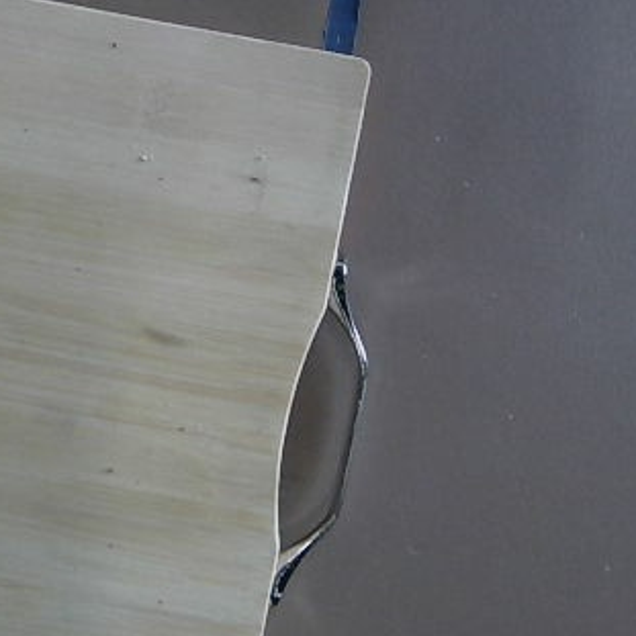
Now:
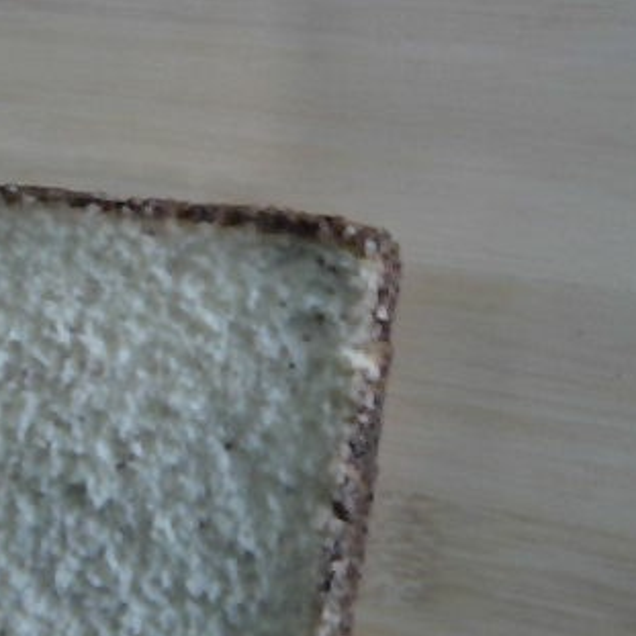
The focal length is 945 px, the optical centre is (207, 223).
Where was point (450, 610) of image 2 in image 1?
out of view
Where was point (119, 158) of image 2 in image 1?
out of view
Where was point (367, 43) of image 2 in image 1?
out of view
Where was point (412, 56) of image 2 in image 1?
out of view
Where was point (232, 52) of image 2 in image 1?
out of view
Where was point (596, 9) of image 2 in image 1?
out of view
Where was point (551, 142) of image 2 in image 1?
out of view
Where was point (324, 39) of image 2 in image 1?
out of view
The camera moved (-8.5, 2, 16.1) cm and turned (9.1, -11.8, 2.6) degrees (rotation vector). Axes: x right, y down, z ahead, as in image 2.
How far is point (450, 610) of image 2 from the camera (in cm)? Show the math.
Same point in image 1: out of view, so can't triangulate
Depth ~ 15.7 cm
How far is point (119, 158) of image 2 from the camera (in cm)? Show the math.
Same point in image 1: out of view, so can't triangulate
Depth ~ 17.8 cm
